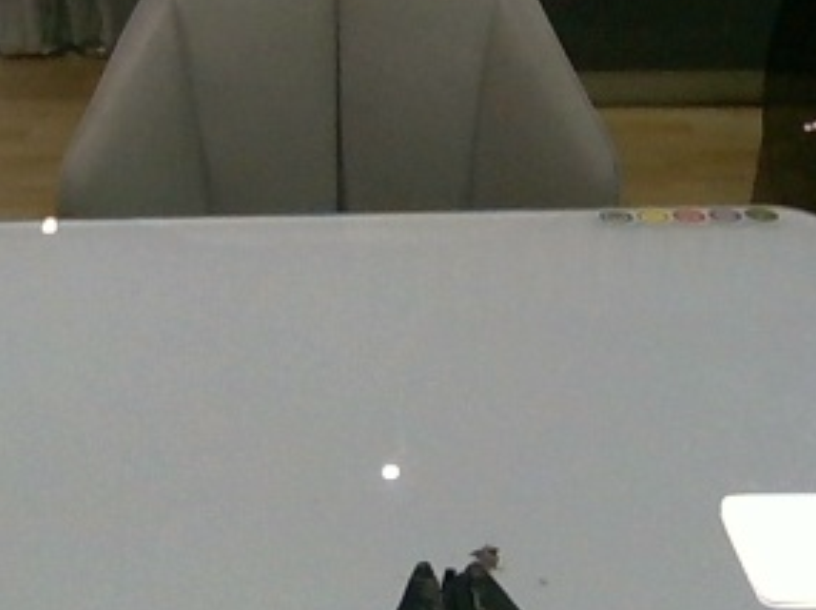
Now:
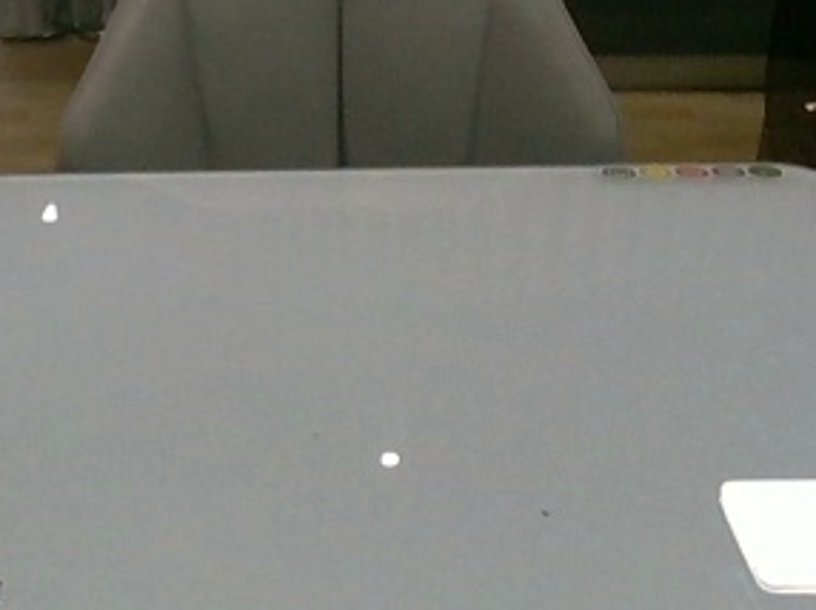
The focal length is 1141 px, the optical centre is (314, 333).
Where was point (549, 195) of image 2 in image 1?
[546, 240]
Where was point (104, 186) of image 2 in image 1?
[103, 232]
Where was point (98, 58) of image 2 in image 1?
[97, 101]
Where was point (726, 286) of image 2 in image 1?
[721, 336]
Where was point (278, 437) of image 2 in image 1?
[276, 500]
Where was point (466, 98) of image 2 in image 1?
[463, 137]
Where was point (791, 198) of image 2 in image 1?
[787, 242]
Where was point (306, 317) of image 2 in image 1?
[305, 372]
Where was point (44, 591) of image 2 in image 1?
out of view
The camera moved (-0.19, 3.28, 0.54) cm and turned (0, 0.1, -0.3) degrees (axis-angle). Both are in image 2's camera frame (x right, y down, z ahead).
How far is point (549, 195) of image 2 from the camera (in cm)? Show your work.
Same point in image 1: (546, 240)
Lens distortion: small
Without the rotation = (546, 240) rotated by (0, -0.1, 0.3) degrees = (544, 241)
Disparity in y = 241 - 195 = 46 px
Pixels from centre = 241 - 333 = -92 px
Depth = (focal length * move down - pixels from centre * move ahead) / disparity = (1141 * 3.28 - (-92) * 0.54) / 46 = (3742.48 - (-49.68)) / 46 = 3792.16 / 46 = 82.4 cm
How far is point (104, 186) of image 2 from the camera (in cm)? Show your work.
Same point in image 1: (103, 232)
Lens distortion: small
Without the rotation = (103, 232) rotated by (0, -0.1, 0.3) degrees = (101, 231)
Disparity in y = 231 - 186 = 45 px
Pixels from centre = 231 - 333 = -102 px
Depth = (focal length * move down - pixels from centre * move ahead) / disparity = (1141 * 3.28 - (-102) * 0.54) / 45 = (3742.48 - (-55.08)) / 45 = 3797.56 / 45 = 84.4 cm
